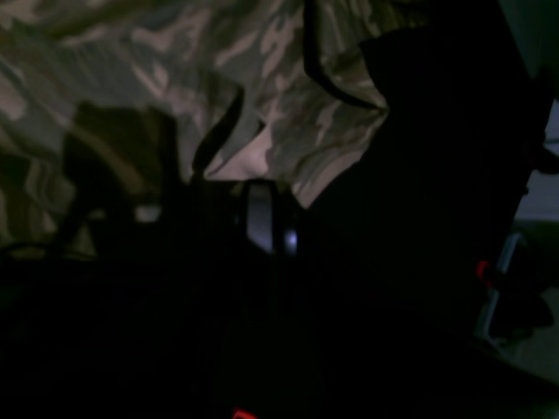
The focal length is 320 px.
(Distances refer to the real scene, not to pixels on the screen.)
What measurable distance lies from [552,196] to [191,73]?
1.889 m

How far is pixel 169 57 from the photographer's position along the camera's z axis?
22.6cm

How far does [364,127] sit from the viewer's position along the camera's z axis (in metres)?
0.345

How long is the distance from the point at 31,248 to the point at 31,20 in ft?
0.438

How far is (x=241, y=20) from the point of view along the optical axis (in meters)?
0.255

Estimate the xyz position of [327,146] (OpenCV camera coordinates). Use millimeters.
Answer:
(48, -63, 322)

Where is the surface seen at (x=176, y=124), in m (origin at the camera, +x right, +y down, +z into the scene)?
(-0.073, -0.060, 0.222)

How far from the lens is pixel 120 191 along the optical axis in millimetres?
200

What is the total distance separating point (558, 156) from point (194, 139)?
0.689 m

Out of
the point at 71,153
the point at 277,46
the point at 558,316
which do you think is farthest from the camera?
the point at 558,316

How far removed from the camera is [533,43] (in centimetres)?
61.0

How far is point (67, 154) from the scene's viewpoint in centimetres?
18.2

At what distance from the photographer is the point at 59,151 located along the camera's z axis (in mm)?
180

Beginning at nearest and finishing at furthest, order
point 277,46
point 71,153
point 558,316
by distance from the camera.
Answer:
point 71,153
point 277,46
point 558,316

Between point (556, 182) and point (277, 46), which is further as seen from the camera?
point (556, 182)

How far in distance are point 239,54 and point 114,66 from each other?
0.096 metres

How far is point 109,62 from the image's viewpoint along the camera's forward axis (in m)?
0.205

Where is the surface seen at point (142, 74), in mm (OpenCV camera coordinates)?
(-94, -93, 215)

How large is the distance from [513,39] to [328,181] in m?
0.517

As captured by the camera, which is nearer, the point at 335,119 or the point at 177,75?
the point at 177,75

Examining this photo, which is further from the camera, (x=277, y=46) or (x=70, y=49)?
(x=277, y=46)

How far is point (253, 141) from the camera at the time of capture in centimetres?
26.1

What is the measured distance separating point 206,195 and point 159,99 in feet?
0.245
